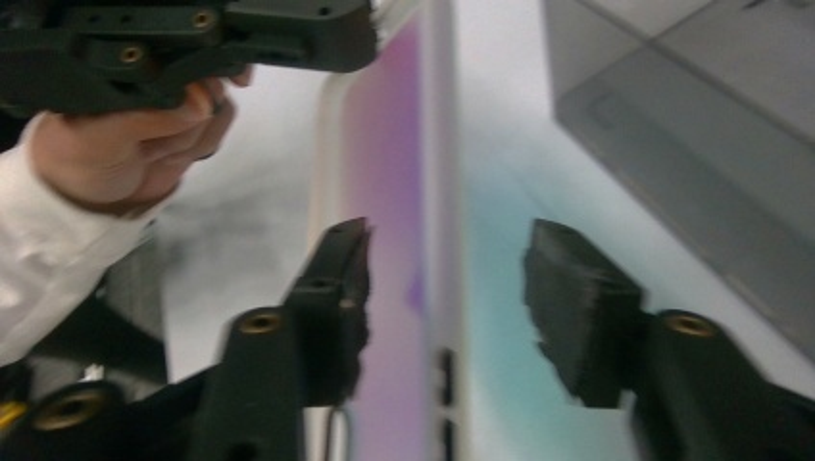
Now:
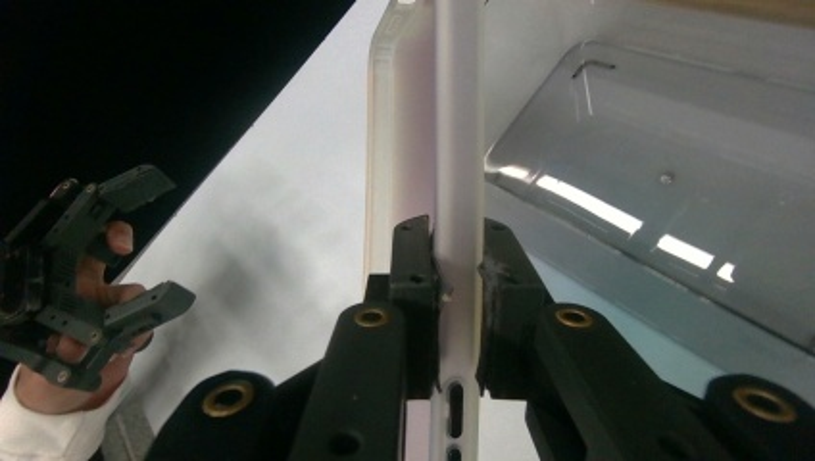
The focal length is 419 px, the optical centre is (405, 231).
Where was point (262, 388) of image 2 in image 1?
on the gripper
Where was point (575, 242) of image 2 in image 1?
[679, 186]
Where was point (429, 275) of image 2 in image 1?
on the gripper
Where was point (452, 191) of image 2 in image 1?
moved
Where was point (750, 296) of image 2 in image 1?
out of view
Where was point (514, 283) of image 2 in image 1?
on the gripper
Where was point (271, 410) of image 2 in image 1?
on the gripper
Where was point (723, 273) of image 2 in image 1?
out of view
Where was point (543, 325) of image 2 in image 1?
on the gripper
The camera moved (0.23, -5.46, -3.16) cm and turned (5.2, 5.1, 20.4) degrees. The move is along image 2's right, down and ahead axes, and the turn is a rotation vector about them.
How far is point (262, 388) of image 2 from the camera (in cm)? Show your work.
Match in image 1: it moves with the camera, so can't triangulate
Depth by eye ≈ 5.9 cm
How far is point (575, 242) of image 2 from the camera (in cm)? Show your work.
Match in image 1: (679, 186)
Lens distortion: small
Corrected for the turn = (679, 186) rotated by (-5.2, -5.1, -20.4) degrees = (602, 144)
Parallax in y = 144 - 242 = -98 px
Pixels from centre = 144 - 231 = -87 px
Depth = (focal length * move down - pixels from centre * move ahead) / parallax = (419 * (-5.46) - (-87) * (-3.16)) / (-98) = (-2287.74 - 274.92) / (-98) = -2562.66 / (-98) = 26.1 cm
